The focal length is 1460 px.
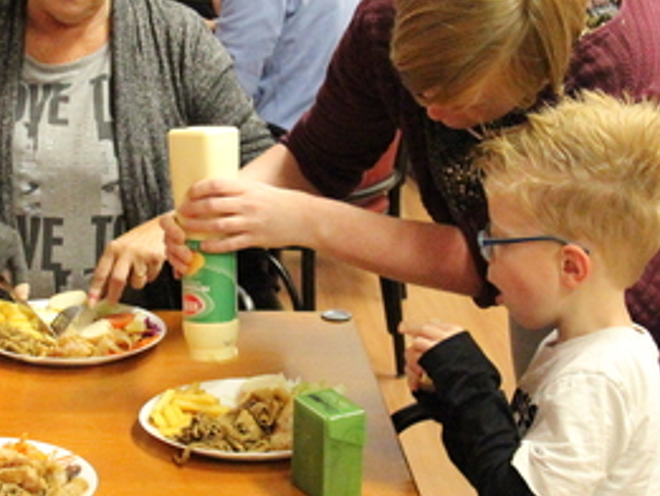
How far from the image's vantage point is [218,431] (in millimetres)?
1637

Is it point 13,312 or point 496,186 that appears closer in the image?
point 496,186

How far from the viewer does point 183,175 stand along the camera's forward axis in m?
1.87

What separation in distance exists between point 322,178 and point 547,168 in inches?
24.5

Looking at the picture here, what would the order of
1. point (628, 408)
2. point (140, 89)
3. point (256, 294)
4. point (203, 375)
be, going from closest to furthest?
point (628, 408) → point (203, 375) → point (140, 89) → point (256, 294)

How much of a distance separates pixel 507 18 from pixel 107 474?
644 mm

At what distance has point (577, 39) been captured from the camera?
167 centimetres

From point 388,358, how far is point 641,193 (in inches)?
105

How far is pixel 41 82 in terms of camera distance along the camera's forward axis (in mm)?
2222

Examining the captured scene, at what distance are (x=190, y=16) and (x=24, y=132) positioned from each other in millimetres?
330

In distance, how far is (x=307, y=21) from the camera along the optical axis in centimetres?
381

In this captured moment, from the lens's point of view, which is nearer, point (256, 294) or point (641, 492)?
point (641, 492)

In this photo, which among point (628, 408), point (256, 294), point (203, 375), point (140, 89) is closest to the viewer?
point (628, 408)

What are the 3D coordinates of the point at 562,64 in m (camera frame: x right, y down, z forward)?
(0.25, -0.20, 1.60)

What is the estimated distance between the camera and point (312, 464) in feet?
4.99

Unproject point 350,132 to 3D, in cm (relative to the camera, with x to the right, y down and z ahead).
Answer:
(3, -16, 206)

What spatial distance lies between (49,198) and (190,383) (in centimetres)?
54

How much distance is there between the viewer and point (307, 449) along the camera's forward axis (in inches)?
60.1

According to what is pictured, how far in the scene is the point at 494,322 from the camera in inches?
177

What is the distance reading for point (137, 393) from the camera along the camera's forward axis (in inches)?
71.1

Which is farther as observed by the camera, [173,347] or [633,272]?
[173,347]

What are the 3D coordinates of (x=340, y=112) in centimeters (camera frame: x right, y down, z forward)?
(1, -19, 204)

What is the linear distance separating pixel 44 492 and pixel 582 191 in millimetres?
635
